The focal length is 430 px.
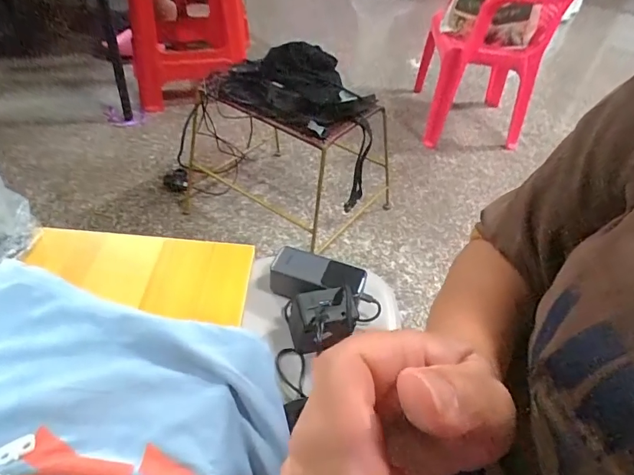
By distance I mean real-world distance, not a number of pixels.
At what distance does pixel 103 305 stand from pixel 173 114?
1471mm

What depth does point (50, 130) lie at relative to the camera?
58.83 inches

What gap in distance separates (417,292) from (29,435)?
0.90 m

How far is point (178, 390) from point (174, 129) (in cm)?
136.6

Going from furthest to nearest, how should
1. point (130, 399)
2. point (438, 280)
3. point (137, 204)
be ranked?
point (137, 204), point (438, 280), point (130, 399)

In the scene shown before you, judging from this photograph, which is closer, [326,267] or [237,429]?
[237,429]

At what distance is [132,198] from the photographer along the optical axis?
1.21 metres

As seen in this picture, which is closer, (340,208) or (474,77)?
(340,208)

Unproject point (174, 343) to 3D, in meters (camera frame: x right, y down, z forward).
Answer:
(-0.091, 0.068, 0.275)

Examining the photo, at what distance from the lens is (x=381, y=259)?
1.10m

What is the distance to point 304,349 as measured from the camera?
21.96 inches

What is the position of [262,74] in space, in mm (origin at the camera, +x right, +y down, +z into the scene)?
(-119, -357, 945)

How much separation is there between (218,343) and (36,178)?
1202 millimetres

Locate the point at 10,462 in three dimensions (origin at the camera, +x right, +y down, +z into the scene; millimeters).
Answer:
(-159, 117, 222)

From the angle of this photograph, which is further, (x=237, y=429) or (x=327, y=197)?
(x=327, y=197)

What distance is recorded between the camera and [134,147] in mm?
1389

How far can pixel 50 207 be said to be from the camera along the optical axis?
1139 millimetres

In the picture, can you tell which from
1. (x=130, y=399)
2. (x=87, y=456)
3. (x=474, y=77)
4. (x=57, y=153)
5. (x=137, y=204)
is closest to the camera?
(x=87, y=456)

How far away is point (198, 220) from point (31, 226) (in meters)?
0.81

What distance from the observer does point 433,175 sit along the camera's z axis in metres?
1.42

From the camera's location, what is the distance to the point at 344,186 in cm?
127.7

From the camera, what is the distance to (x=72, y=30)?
1.86 m

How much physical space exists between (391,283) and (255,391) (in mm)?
804
